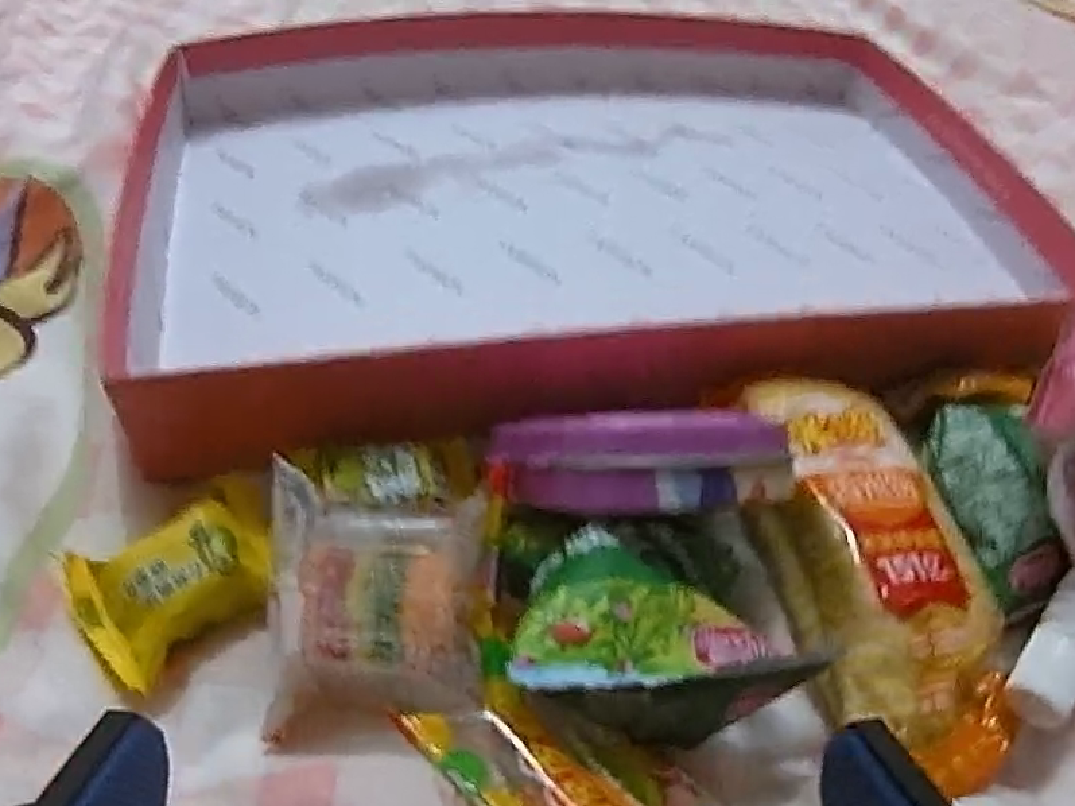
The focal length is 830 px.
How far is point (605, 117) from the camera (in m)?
0.277
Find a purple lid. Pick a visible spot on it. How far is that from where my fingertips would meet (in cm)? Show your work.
Where the fingertips would meet: at (487, 705), depth ≈ 13.1 cm
Purple lid: at (644, 436), depth ≈ 13.1 cm
Forward = object depth − fingertip depth = 13.1 − 13.1 = 0.0 cm
Right of the fingertips ≈ 2.5 cm
Down from the fingertips ≈ -4.4 cm
Distance = √(forward² + right² + down²) = √(0.0² + 2.5² + (-4.4)²) = 5.1 cm
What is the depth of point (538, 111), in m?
0.278
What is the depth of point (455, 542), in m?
0.138
